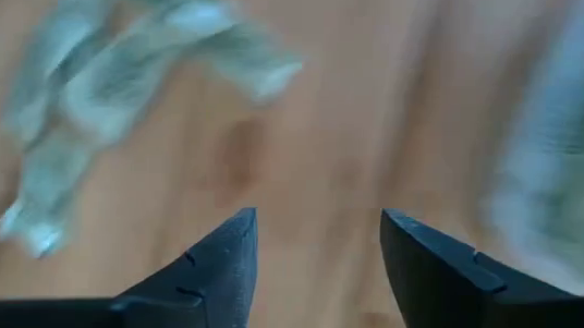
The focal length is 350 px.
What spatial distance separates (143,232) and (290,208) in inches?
2.87

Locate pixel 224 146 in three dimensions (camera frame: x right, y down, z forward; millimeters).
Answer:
(-32, -8, 169)

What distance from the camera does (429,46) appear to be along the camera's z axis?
6.46 inches

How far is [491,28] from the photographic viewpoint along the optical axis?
163mm

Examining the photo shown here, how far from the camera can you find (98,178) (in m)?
0.173

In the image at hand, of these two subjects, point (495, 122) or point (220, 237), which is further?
point (495, 122)

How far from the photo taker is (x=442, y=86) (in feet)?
0.538

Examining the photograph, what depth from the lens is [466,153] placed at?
0.537ft

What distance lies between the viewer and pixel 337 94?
167mm

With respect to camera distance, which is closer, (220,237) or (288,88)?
(220,237)

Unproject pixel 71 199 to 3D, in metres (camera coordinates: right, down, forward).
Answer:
(-0.109, 0.018, 0.173)

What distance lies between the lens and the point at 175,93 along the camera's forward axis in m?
0.170

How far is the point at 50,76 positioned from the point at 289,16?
0.378 feet

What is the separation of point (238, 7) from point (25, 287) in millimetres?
174

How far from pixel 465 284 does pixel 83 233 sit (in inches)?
6.84

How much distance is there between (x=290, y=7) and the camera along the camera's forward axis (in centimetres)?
16.7

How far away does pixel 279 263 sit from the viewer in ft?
0.554

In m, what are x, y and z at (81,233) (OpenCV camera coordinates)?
(-0.104, 0.034, 0.173)

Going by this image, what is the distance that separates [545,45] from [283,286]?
0.540 ft

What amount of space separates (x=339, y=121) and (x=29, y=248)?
0.539 ft
